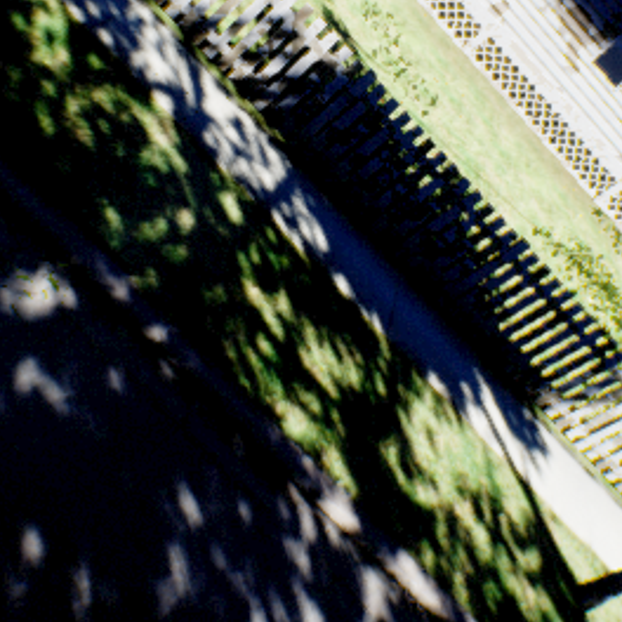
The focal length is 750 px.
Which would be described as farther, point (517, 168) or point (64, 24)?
point (517, 168)

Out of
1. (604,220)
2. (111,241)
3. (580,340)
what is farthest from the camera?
(604,220)

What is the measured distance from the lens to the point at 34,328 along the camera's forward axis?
4.75 metres

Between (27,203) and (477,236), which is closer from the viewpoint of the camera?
(27,203)

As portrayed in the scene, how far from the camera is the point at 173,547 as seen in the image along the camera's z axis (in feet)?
15.7

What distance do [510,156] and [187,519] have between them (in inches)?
470

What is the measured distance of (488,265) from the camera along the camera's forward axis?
333 inches

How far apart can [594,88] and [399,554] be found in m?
14.0

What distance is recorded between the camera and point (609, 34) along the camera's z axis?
52.1ft

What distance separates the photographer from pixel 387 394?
7.02 m

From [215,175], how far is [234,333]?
5.36ft

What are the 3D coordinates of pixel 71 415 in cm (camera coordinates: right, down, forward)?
(-138, 55, 468)

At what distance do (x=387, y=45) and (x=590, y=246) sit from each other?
6.20 metres

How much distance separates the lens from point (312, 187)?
7966 mm

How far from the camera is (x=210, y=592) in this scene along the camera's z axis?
4.84 m

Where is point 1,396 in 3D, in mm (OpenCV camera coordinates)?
(-1692, 421, 4398)

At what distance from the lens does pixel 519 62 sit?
16.8 meters

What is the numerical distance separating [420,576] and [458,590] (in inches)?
17.6

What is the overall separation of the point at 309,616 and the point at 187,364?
1750 mm

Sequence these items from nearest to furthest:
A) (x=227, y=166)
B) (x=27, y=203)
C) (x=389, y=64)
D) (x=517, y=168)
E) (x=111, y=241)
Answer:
(x=27, y=203)
(x=111, y=241)
(x=227, y=166)
(x=389, y=64)
(x=517, y=168)

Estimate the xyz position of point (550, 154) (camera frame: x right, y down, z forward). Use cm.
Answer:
(583, -384, 1779)

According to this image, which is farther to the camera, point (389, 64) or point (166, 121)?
point (389, 64)

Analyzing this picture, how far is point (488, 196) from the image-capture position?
41.1 ft
